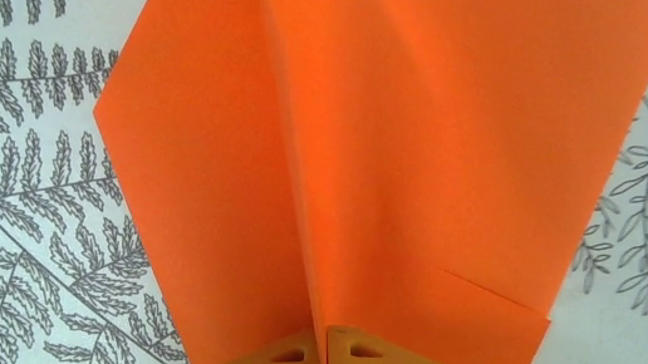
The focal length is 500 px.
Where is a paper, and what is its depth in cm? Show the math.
Location: (430, 49)
Opposite edges: (102, 97), (623, 133)
Span in the image = √((623 - 102)² + (133 - 97)²) = 522 px
Actual span ≈ 10.5 cm
Distance from the camera = focal length · actual span / span in the image = 500 · 10.5 / 522 = 10.1 cm
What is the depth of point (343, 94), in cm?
9.6
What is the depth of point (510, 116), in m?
0.096
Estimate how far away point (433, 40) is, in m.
0.095
